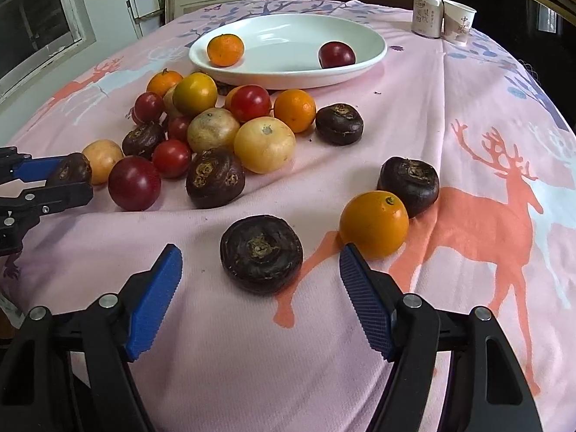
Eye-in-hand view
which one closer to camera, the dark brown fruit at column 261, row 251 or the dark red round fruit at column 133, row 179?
The dark brown fruit.
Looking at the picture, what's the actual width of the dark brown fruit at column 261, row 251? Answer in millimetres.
38 mm.
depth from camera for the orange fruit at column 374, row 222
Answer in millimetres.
120 mm.
